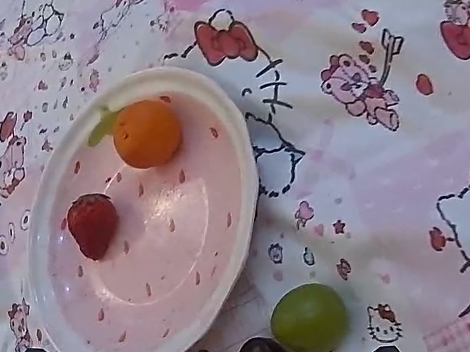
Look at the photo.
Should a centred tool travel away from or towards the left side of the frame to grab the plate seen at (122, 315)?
towards

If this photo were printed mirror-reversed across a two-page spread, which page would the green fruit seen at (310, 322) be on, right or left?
left

